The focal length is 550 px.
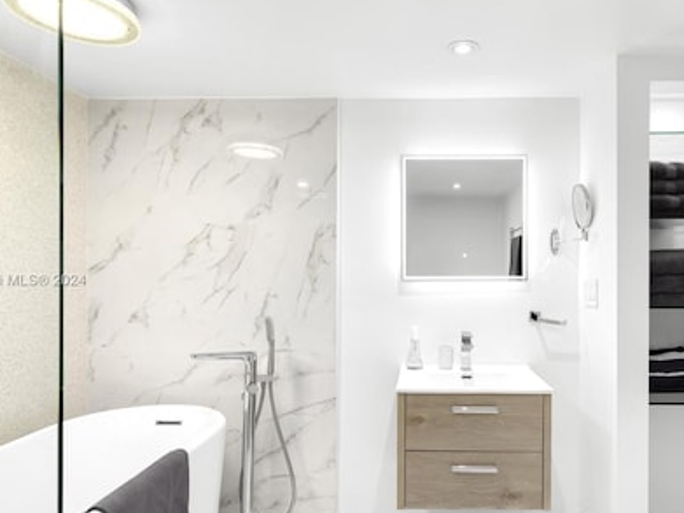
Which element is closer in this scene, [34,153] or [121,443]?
[34,153]

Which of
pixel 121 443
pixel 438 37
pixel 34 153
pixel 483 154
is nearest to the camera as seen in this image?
pixel 34 153

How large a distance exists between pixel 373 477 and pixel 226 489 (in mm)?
679

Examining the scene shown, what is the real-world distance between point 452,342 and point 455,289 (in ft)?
0.84

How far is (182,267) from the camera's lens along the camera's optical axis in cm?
267

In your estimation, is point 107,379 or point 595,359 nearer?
point 107,379

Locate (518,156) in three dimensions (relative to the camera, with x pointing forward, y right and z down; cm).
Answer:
(260, 86, -48)

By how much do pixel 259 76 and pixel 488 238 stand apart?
4.12 ft

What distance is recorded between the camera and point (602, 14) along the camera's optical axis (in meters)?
1.73

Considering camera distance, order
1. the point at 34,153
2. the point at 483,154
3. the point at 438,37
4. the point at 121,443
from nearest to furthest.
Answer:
1. the point at 34,153
2. the point at 121,443
3. the point at 438,37
4. the point at 483,154

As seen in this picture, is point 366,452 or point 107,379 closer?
point 107,379

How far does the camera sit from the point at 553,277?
2550 millimetres

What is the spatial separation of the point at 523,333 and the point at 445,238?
1.95 ft

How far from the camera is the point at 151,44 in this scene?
2147 millimetres

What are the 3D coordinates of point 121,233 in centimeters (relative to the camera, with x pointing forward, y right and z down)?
(236, -86, -8)

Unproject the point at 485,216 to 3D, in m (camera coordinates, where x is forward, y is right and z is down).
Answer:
(2.62, 0.70, -0.19)

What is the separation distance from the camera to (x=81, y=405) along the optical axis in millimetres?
1235

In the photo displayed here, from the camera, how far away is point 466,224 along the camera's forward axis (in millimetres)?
2638

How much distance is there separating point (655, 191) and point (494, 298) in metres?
0.86

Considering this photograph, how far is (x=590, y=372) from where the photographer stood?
233cm

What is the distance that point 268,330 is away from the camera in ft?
8.77

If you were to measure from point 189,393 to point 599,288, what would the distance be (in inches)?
72.9

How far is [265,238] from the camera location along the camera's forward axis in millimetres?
2709
